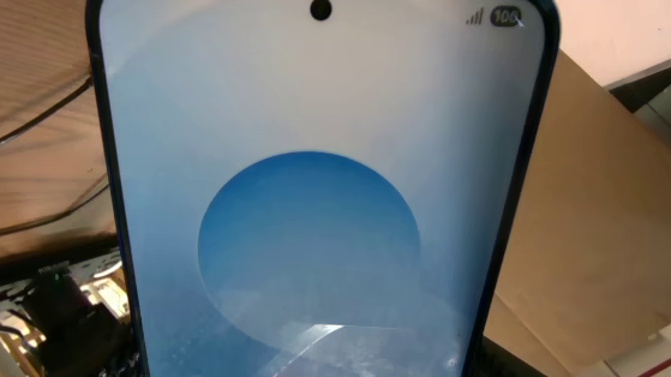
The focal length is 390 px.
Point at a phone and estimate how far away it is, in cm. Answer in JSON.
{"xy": [319, 121], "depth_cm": 6.7}
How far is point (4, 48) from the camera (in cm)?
24.8
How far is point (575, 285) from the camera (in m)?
0.800
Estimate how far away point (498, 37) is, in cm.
6.1
